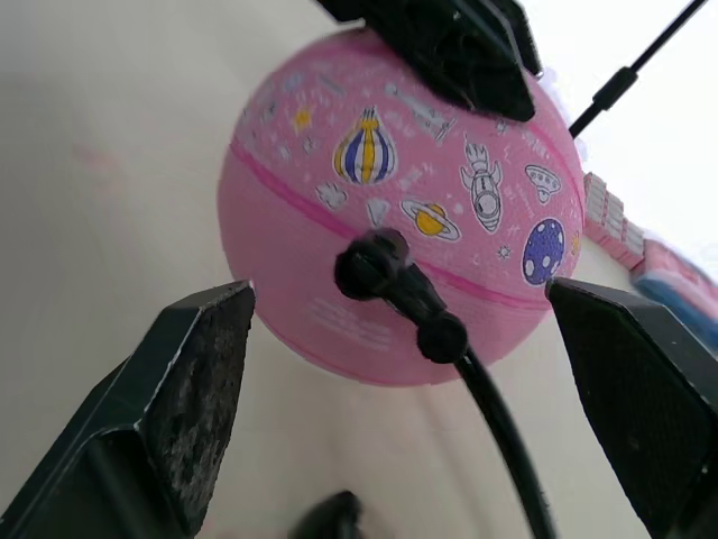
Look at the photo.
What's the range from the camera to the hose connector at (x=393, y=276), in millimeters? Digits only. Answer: 115
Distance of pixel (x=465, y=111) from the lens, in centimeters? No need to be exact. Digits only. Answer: 14
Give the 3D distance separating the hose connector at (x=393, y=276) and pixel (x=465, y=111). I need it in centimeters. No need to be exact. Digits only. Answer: 7
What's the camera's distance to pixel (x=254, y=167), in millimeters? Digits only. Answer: 152
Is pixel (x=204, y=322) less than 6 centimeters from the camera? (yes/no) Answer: No
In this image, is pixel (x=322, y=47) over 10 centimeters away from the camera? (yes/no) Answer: Yes
